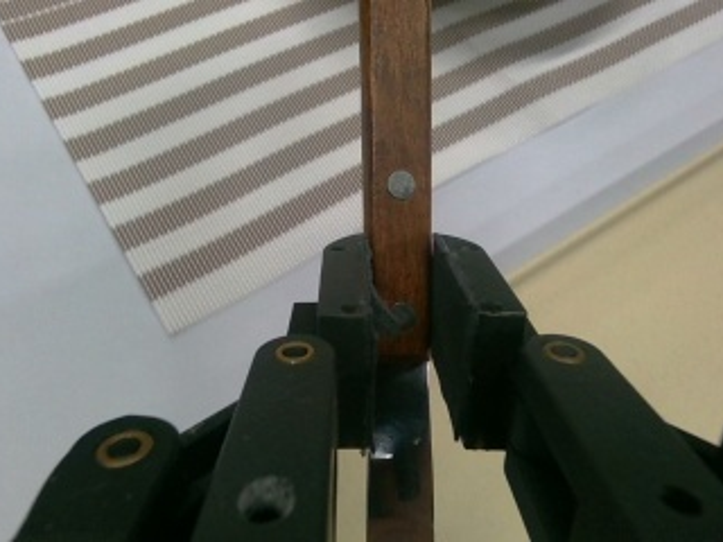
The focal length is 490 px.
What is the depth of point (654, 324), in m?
0.201
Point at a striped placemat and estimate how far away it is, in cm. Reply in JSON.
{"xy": [199, 91], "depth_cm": 21.4}
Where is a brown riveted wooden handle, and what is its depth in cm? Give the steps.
Position in the image: (401, 116)
Endpoints: (364, 181), (430, 181)
Span in pixels = 430 - 364 = 66 px
Actual span: about 1.3 cm
Depth = focal length * actual span / span in pixels = 490 * 1.3 / 66 = 9.7 cm
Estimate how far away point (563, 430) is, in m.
0.060
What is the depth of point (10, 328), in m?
0.175
